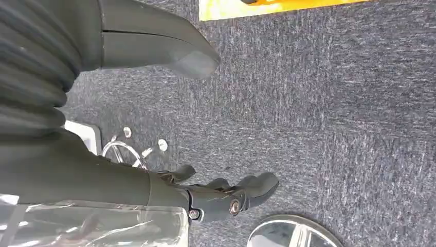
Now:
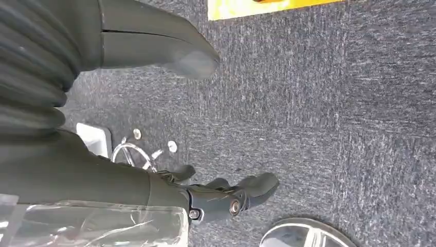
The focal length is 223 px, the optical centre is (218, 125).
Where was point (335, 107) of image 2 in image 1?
[321, 108]
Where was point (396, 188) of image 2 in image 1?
[376, 185]
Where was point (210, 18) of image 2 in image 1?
[201, 19]
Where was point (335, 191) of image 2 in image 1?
[320, 189]
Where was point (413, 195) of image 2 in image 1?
[391, 192]
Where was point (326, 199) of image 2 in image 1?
[311, 196]
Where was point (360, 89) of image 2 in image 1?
[344, 91]
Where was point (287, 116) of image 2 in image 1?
[275, 115]
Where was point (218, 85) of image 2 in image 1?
[209, 85]
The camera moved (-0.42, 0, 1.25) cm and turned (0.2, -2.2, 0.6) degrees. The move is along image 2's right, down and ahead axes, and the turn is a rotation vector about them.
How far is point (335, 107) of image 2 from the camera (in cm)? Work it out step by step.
Same point in image 1: (321, 108)
Lens distortion: small
Corrected for the turn = (321, 108) rotated by (-0.2, 2.2, -0.6) degrees = (331, 107)
Disparity in x = 331 − 335 = -4 px, too small to triangulate
Depth by eye ≈ 56.5 cm
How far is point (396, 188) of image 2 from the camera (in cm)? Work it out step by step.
Same point in image 1: (376, 185)
Lens distortion: small
Corrected for the turn = (376, 185) rotated by (-0.2, 2.2, -0.6) degrees = (390, 186)
Disparity in x = 390 − 396 = -6 px, too small to triangulate
Depth by eye ≈ 52.8 cm
